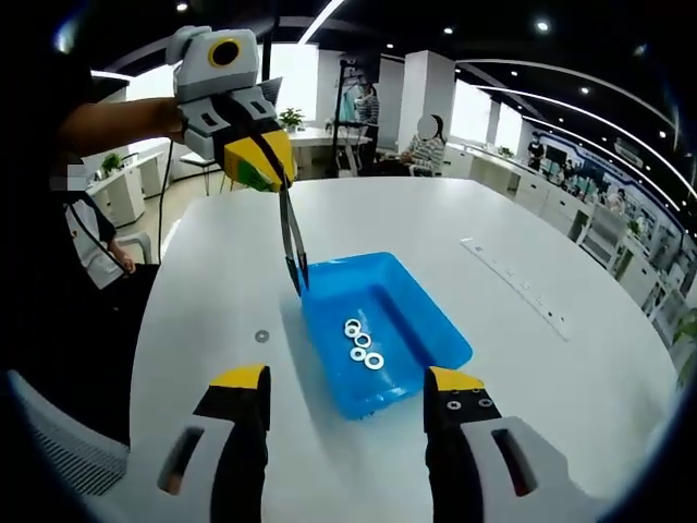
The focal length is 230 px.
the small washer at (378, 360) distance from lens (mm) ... 218
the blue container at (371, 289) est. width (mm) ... 129
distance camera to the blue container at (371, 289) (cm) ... 30
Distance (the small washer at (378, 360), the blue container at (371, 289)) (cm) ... 11
